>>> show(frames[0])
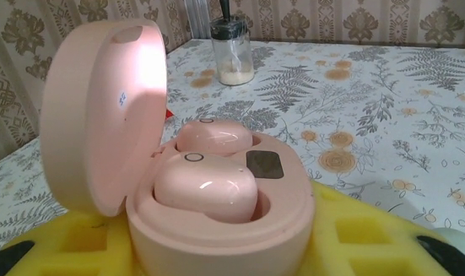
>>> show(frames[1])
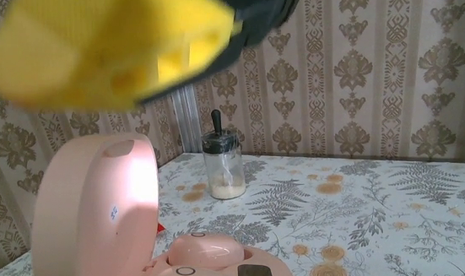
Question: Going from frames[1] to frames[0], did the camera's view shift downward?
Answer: Yes

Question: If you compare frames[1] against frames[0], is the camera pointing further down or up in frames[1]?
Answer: Up

